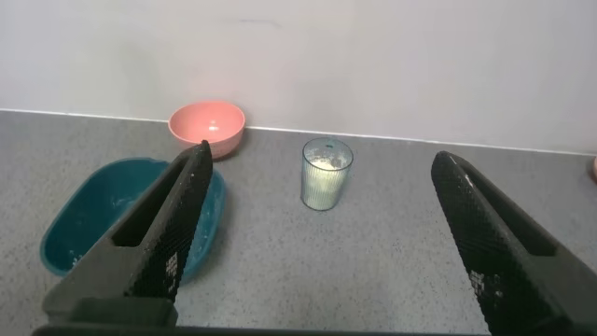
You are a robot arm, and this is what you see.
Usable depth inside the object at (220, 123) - 0.059 m
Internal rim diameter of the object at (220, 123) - 0.135 m
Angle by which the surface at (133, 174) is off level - 75°
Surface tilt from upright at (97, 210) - 14°
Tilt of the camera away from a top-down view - 48°
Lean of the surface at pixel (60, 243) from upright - 13°
